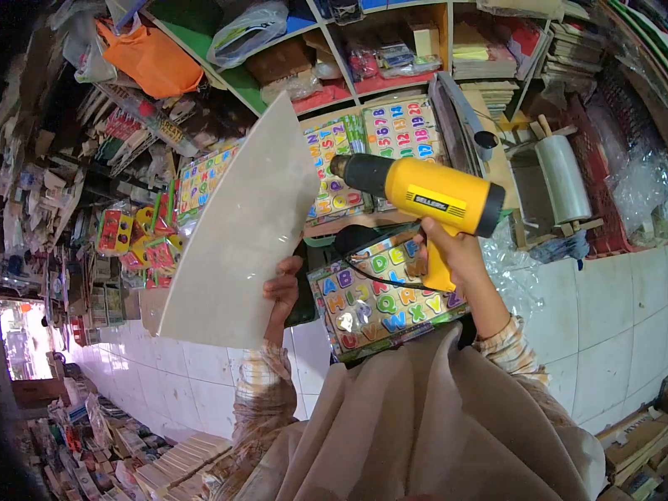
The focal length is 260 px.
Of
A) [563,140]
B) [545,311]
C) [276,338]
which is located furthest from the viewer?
[545,311]

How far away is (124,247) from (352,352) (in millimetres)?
1224

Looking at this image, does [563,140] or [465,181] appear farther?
[563,140]

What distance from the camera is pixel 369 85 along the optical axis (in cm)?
66.3

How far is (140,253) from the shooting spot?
105.4 cm

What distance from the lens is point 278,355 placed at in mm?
372

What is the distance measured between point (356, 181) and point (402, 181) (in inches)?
2.74

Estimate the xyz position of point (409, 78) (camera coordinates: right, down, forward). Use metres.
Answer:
(0.212, -0.513, 0.615)

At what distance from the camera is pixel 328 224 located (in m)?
0.676

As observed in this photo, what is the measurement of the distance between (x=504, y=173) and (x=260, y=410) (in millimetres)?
752

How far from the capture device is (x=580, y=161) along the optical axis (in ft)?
1.839

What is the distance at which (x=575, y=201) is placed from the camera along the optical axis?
0.499m

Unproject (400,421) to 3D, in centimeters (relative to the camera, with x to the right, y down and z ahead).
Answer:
(6.9, 18.7, 22.8)

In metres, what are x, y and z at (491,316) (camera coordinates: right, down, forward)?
(0.219, 0.093, 0.302)

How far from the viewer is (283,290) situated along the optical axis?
0.369 metres

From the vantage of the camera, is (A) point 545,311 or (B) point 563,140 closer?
(B) point 563,140

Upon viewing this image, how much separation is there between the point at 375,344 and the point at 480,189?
14.33 inches

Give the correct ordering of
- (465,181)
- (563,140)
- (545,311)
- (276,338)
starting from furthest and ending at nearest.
(545,311)
(563,140)
(276,338)
(465,181)

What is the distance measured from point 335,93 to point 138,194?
3.965 ft

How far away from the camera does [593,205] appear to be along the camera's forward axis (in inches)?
21.50

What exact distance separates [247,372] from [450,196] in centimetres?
39.0

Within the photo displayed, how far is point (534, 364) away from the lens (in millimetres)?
271
